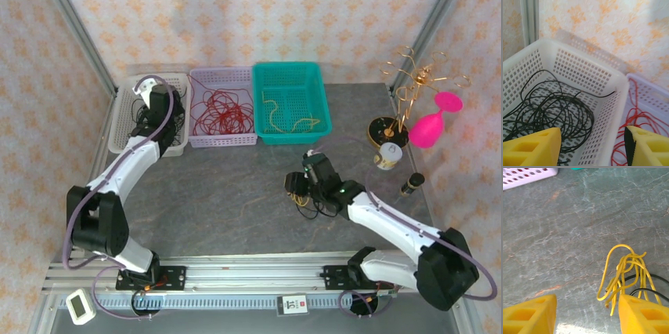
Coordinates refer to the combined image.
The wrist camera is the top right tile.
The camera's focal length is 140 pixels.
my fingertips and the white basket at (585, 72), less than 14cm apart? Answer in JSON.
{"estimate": false}

